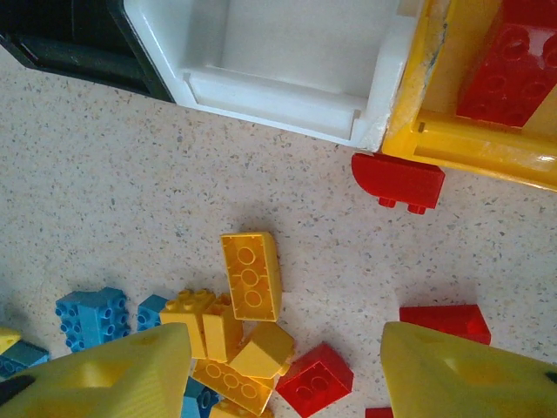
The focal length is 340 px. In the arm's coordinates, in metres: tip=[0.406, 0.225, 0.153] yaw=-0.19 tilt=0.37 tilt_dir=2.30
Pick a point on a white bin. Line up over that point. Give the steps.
White bin: at (270, 91)
Going straight down, the gripper lands at: (346, 215)
Error right in the picture ≈ -0.035 m
Error up in the picture ≈ 0.075 m
Picture right, in the arm's axes = (cos(yaw), sin(yaw)) = (cos(-0.19), sin(-0.19)) = (0.982, -0.189)
Picture up, in the arm's axes = (-sin(yaw), cos(yaw)) = (0.189, 0.982)
Move = error right × picture right + error up × picture up = -0.035 × (0.982, -0.189) + 0.075 × (0.189, 0.982) = (-0.020, 0.080) m
New position = tip + move = (0.406, 0.225) + (-0.020, 0.080) = (0.386, 0.305) m
Length of the move = √((-0.020)² + 0.080²) = 0.082 m
Lined up to begin with (within 0.02 m)? 0.082 ≥ 0.02, so no
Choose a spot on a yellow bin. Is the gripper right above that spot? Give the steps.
Yellow bin: at (487, 144)
Going straight down, the gripper lands at: (346, 215)
Error right in the picture ≈ 0.066 m
Error up in the picture ≈ 0.048 m
Picture right, in the arm's axes = (cos(yaw), sin(yaw)) = (cos(-0.19), sin(-0.19)) = (0.982, -0.189)
Picture up, in the arm's axes = (-sin(yaw), cos(yaw)) = (0.189, 0.982)
Move = error right × picture right + error up × picture up = 0.066 × (0.982, -0.189) + 0.048 × (0.189, 0.982) = (0.074, 0.035) m
New position = tip + move = (0.406, 0.225) + (0.074, 0.035) = (0.480, 0.260) m
Length of the move = √(0.074² + 0.035²) = 0.082 m
Lined up (within 0.02 m)? 0.082 ≥ 0.02, so no
